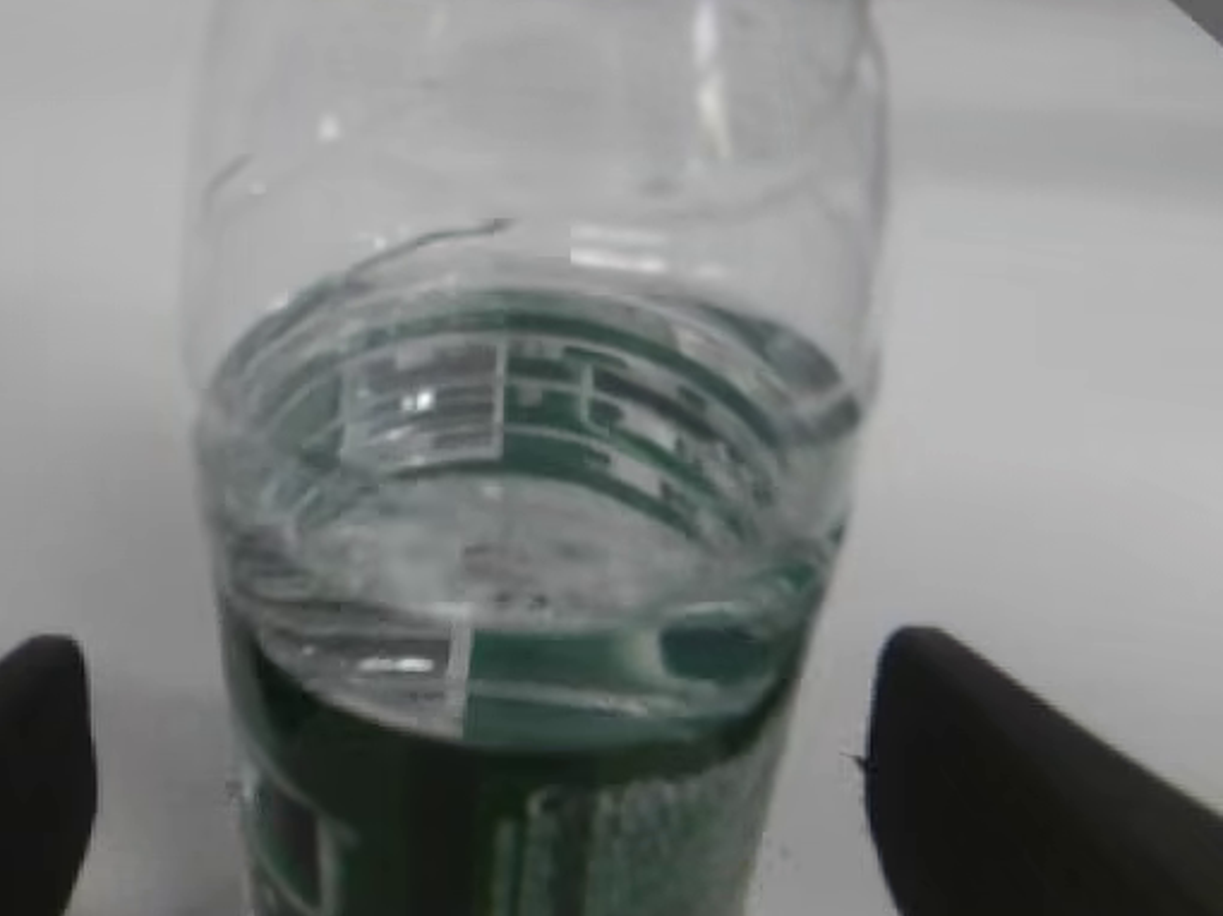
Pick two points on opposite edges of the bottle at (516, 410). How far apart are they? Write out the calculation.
Real size ~ 14.7 cm
Endpoints: (197, 410), (864, 410)
Size in the image = 864 - 197 = 667 px
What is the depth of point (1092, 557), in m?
0.227
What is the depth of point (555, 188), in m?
0.350
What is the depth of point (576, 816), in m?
0.095
